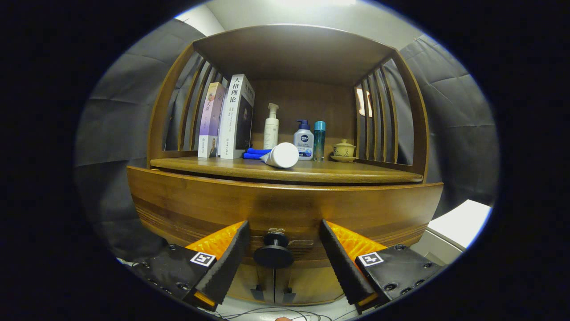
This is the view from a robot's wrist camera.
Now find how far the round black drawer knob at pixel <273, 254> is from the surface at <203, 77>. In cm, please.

51.6 cm

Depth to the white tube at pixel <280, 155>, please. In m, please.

Maybe 0.204 m.

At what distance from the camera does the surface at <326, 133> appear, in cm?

Somewhere near 53.9 cm.

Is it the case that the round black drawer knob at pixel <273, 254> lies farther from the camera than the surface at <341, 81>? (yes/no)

no

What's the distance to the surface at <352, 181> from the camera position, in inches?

It's roughly 7.2 in from the lens.

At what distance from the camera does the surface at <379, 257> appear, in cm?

5.9 cm or so.

